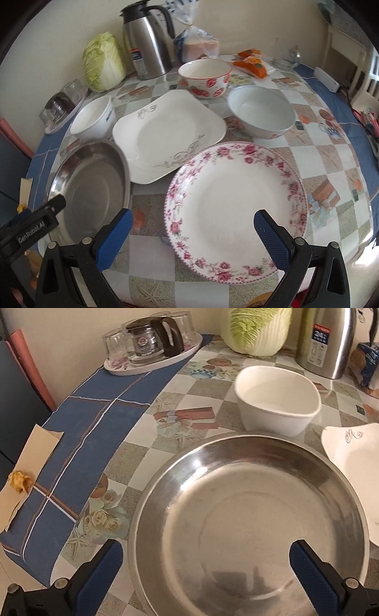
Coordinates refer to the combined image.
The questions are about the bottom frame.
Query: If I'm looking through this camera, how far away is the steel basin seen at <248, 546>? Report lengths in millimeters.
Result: 172 millimeters
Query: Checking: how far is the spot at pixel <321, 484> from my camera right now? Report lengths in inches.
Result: 7.1 inches
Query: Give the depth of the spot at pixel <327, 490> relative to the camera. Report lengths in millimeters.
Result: 175 millimeters
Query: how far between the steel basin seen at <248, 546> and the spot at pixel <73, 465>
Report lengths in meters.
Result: 0.275 meters
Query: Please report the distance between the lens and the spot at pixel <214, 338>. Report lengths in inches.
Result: 18.9 inches
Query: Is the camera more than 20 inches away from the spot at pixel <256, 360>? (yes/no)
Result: no
